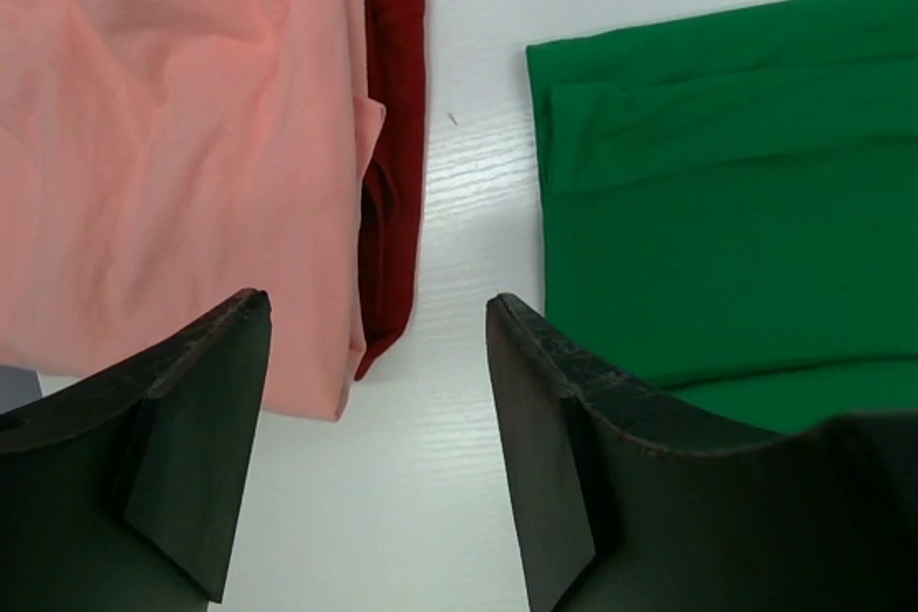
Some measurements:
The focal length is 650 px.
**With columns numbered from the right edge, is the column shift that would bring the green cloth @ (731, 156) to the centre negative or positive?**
positive

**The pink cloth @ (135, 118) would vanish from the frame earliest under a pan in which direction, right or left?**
right

